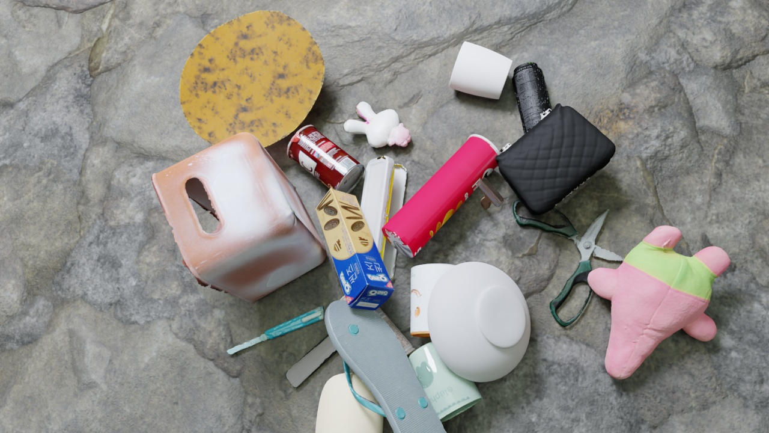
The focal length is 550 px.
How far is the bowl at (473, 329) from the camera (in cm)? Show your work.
Opposite edges: (479, 262), (479, 382)
True span ≈ 17.5 cm
Span in pixels = 382 - 262 = 120 px
Depth = focal length · true span / span in pixels = 550 · 17.5 / 120 = 80.2 cm
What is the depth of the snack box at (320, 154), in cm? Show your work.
Opposite edges: (293, 135), (356, 184)
True span ≈ 13.8 cm
Span in pixels = √((356 - 293)² + (184 - 135)²) = 80 px
Depth = focal length · true span / span in pixels = 550 · 13.8 / 80 = 94.9 cm
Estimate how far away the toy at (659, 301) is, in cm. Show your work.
Opposite edges: (721, 248), (612, 376)
True span ≈ 24.7 cm
Span in pixels = √((721 - 612)² + (376 - 248)²) = 168 px
Depth = focal length · true span / span in pixels = 550 · 24.7 / 168 = 80.9 cm
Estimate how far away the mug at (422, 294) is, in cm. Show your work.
Opposite edges: (438, 263), (412, 336)
True span ≈ 12.0 cm
Span in pixels = √((438 - 412)² + (336 - 263)²) = 77 px
Depth = focal length · true span / span in pixels = 550 · 12.0 / 77 = 85.7 cm
